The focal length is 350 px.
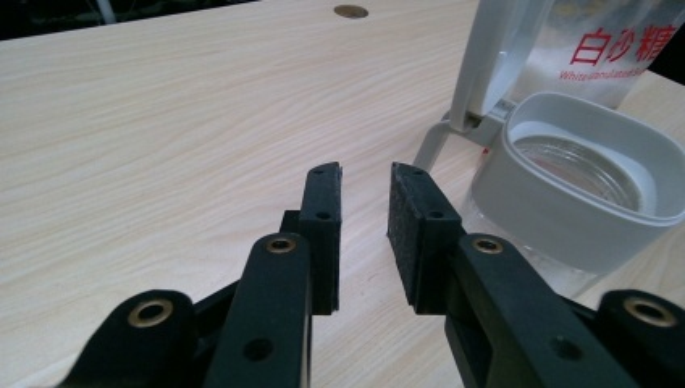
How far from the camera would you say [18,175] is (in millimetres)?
242

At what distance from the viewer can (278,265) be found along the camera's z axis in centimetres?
6.9

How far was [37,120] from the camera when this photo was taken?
0.919 feet

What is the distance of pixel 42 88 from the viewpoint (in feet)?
1.01

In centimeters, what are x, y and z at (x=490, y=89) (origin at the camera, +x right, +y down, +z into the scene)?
(5.9, -4.2, 13.9)

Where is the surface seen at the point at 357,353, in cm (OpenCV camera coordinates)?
(0.8, 8.4, 18.5)

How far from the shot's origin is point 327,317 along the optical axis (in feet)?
0.64

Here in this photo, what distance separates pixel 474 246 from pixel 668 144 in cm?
15.2

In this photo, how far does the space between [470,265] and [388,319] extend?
0.467ft

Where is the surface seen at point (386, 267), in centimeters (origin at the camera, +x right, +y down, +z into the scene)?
(2.8, 4.6, 22.0)

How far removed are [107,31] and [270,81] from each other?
206 millimetres

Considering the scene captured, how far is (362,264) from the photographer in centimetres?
22.1

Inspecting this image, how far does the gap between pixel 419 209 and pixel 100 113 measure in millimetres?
313

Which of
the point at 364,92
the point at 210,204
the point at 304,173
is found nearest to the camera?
the point at 210,204

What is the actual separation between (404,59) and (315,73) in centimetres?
11.3

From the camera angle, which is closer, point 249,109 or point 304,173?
point 304,173

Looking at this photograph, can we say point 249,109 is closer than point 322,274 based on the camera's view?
No

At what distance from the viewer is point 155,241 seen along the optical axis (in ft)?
0.71

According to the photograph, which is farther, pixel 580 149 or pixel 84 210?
pixel 84 210

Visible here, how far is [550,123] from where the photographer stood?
7.36 inches

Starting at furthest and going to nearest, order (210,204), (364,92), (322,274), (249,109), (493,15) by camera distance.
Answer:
(364,92) > (249,109) > (210,204) > (493,15) > (322,274)

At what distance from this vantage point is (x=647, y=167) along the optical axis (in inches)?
6.54

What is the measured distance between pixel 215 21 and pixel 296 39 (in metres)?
0.11
